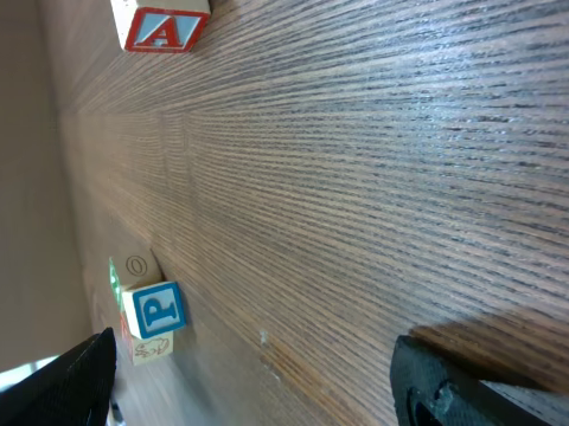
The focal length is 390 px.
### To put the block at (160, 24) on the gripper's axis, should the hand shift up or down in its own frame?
It's up.

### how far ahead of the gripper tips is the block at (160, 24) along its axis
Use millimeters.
I'd say 90 mm.

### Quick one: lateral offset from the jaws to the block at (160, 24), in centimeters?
3.7 cm to the left or so.

